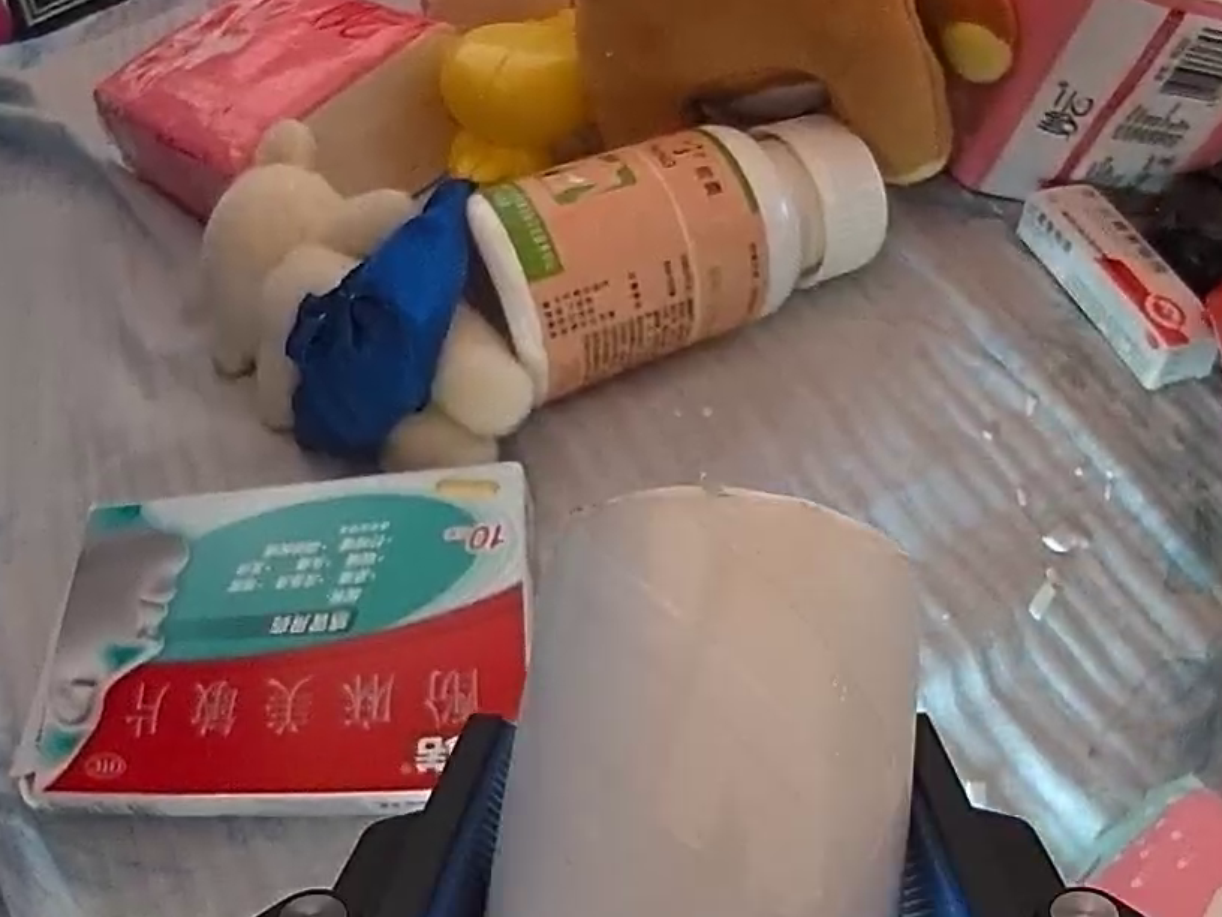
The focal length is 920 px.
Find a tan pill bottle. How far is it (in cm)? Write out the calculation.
Pixel: (676, 253)
Edge pixels: (655, 138), (718, 337)
Apparent span = sqrt((718 - 655)^2 + (337 - 138)^2) = 209 px
Actual span ≈ 5.0 cm
Depth = focal length * actual span / apparent span = 920 * 5.0 / 209 = 22.0 cm
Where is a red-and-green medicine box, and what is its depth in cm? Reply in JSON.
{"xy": [286, 643], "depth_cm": 16.3}
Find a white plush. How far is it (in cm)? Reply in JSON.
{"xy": [324, 270], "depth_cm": 19.6}
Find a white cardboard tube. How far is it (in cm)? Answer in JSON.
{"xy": [706, 823], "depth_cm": 8.0}
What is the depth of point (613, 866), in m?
0.079
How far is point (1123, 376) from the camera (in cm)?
23.9
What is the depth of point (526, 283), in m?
0.188
